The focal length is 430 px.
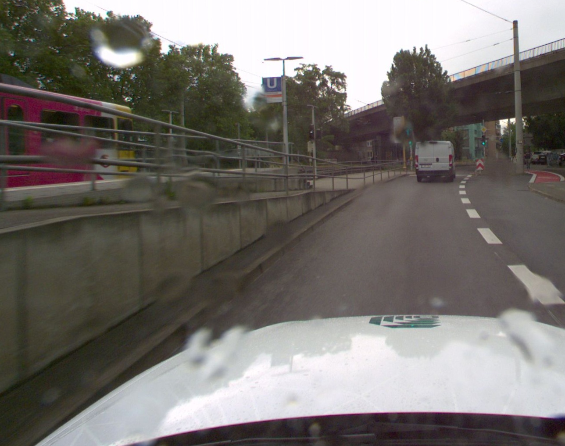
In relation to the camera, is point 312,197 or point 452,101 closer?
point 312,197

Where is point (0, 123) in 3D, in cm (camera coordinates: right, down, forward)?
(-279, -106, 523)

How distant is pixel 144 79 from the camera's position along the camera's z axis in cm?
4110

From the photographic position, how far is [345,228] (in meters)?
8.87

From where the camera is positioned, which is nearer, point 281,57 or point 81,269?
point 81,269

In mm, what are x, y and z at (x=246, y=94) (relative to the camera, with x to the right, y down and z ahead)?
(-4311, -16146, 55855)

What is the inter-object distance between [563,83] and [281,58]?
31.4m

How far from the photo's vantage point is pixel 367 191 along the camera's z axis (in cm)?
1656

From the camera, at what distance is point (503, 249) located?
634 cm

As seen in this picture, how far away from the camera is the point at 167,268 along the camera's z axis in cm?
489

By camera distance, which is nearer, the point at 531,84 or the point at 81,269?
the point at 81,269

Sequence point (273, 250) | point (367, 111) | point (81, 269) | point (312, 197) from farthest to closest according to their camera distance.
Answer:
point (367, 111)
point (312, 197)
point (273, 250)
point (81, 269)

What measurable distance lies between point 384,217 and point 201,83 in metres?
42.2

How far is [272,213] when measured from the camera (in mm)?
8149

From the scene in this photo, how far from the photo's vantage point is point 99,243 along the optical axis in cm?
388

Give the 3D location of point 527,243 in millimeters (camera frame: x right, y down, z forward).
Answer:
(4158, 420, 6650)

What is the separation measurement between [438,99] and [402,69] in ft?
14.4

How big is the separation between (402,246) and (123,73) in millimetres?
42833

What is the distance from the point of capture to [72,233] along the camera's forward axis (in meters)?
3.60

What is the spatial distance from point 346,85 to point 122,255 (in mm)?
67824

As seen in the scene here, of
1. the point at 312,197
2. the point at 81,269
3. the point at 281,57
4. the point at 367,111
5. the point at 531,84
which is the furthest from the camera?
the point at 367,111

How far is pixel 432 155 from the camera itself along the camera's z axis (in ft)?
68.4

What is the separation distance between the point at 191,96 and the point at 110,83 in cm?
849
